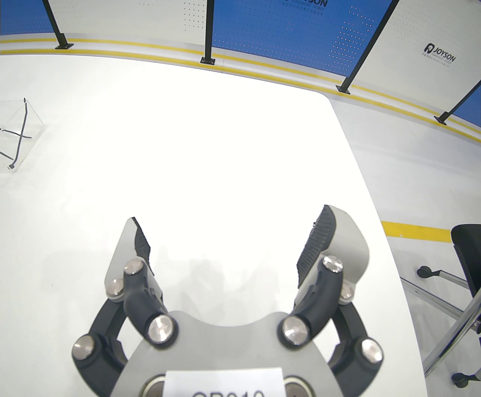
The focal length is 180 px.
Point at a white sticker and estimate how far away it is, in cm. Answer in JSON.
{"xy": [263, 382], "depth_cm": 4.8}
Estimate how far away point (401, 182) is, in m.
1.429
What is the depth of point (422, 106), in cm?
198.2
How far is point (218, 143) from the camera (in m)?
0.293
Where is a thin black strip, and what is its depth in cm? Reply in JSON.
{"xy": [343, 88], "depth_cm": 189.4}
